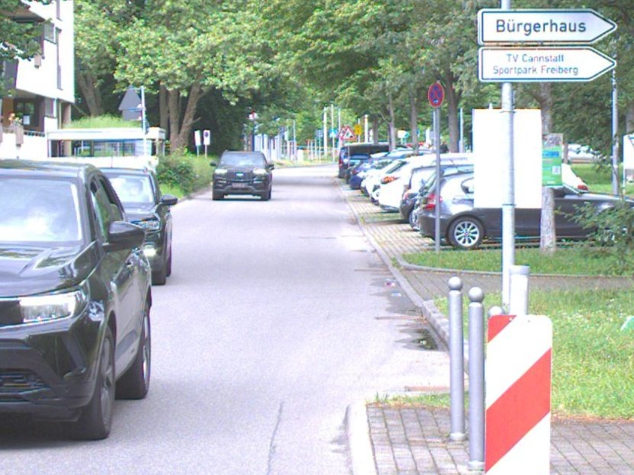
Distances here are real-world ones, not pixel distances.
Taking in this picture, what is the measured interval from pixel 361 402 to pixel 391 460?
3.78m

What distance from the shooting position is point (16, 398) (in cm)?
1467

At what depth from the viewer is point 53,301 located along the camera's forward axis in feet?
48.3

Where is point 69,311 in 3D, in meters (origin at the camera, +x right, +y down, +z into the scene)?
(-1.41, 0.42, 14.89)

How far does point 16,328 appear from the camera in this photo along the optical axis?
581 inches

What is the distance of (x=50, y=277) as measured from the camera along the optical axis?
14717mm

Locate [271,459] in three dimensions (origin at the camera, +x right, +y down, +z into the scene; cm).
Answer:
(-25, 120, 1425)

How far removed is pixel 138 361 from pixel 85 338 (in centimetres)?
79

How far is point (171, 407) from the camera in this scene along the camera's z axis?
17.4 meters

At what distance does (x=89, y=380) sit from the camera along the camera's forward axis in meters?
14.7

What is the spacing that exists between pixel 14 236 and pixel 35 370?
3.61 meters

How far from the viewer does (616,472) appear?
43.5ft

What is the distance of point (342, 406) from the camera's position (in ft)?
56.9

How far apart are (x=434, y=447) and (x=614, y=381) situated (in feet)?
12.1

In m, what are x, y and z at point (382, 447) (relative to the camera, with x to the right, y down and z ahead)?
(0.37, 1.17, 14.64)

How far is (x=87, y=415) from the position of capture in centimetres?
1513
